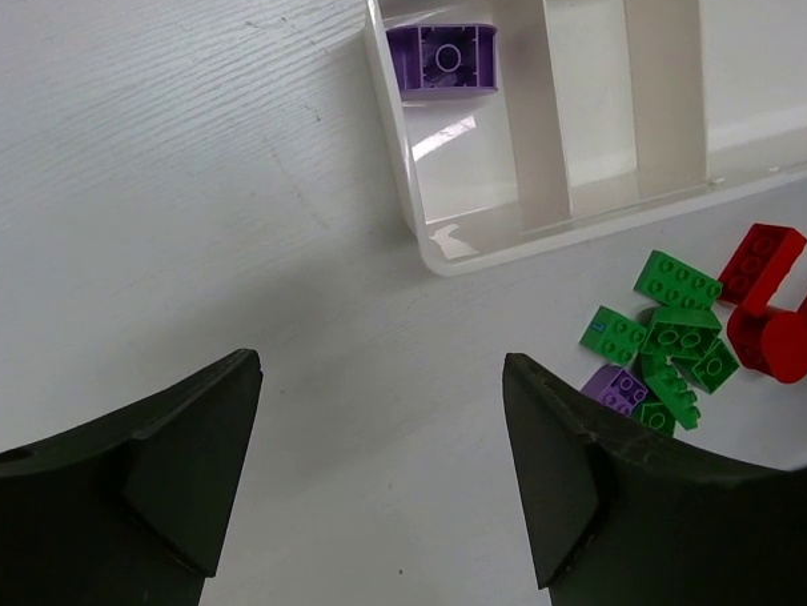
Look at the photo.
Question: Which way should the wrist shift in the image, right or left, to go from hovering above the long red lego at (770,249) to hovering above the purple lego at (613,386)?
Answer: left

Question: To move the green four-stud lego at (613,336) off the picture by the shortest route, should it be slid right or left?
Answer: right

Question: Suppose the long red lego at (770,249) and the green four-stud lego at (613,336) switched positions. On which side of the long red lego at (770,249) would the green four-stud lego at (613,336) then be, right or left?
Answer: right

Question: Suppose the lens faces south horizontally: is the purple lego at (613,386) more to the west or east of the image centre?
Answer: west

